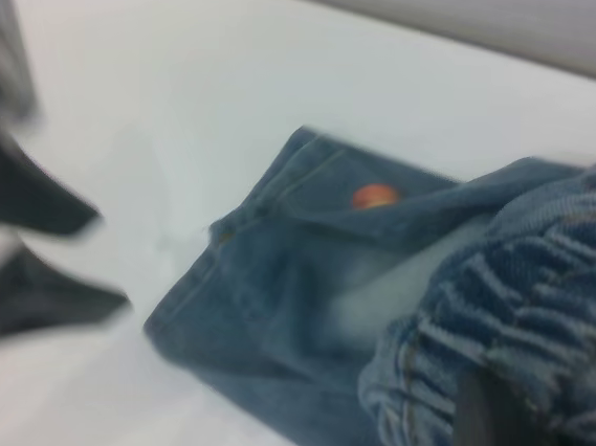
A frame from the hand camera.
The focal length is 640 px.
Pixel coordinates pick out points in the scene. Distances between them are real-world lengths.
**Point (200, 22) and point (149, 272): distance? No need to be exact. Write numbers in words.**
nine inches

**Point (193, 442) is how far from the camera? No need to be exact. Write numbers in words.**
fifteen inches

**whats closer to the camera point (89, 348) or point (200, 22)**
point (89, 348)

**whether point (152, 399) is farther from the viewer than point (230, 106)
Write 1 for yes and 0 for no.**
0

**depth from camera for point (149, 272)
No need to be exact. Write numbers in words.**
seventeen inches

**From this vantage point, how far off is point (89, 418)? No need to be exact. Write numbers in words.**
sixteen inches

